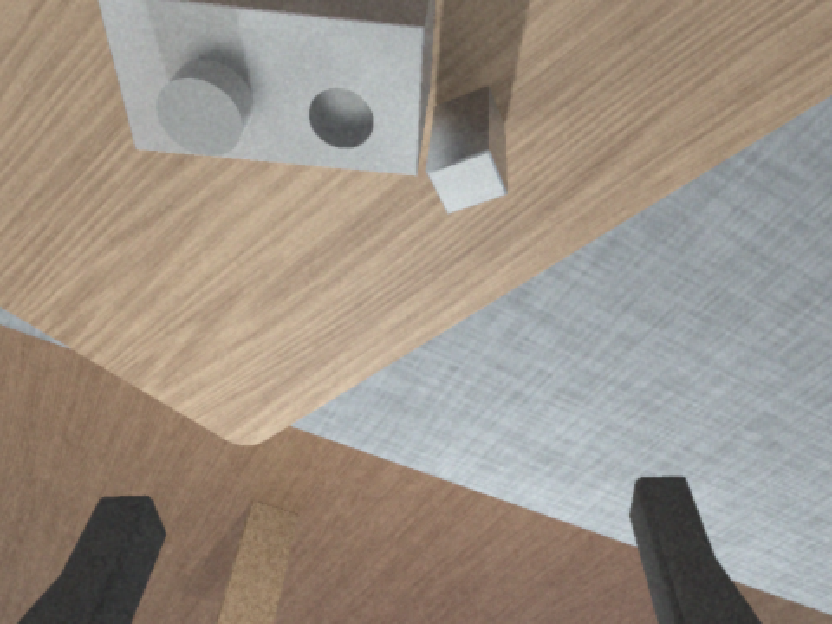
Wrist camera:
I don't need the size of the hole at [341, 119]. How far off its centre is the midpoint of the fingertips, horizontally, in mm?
32 mm

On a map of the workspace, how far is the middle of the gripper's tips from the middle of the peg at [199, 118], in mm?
71 mm

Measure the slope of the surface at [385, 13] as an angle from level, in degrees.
90 deg

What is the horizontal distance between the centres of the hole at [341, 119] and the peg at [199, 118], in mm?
40 mm

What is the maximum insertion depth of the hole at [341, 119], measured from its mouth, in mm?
12 mm

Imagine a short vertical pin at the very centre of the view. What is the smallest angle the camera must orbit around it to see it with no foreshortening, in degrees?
48 deg

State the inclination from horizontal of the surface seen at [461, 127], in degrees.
90 deg

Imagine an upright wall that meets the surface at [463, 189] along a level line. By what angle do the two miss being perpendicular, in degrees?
0 deg

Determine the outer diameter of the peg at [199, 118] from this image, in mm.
25 mm

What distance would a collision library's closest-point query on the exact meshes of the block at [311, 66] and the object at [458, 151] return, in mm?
8 mm

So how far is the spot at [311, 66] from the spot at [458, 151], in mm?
64 mm

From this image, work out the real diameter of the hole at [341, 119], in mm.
21 mm

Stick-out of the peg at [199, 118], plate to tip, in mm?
13 mm

